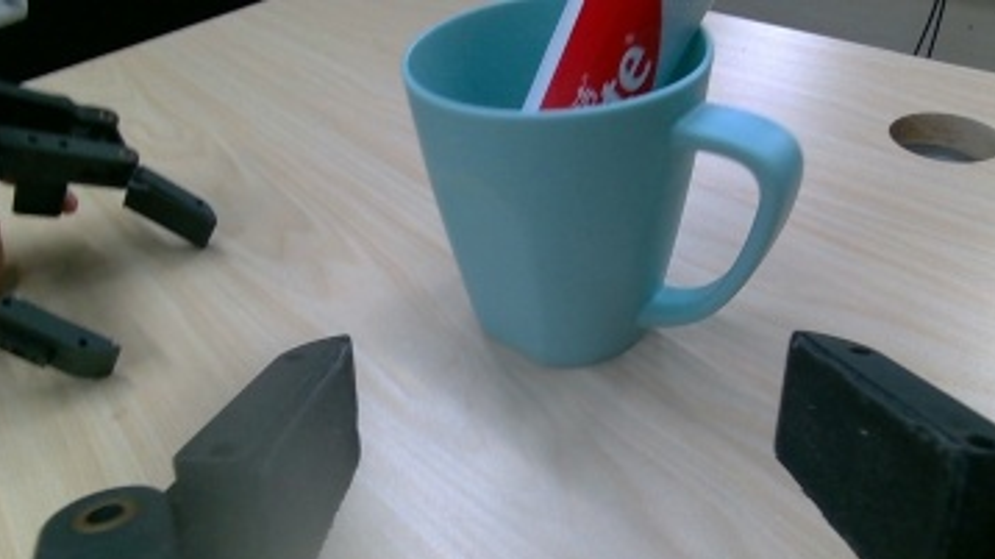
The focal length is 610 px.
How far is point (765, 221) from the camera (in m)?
0.156
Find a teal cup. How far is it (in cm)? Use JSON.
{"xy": [560, 184], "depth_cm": 15.5}
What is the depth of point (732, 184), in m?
0.288
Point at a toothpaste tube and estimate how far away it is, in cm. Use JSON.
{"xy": [621, 37], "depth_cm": 16.0}
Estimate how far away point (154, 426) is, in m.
0.218
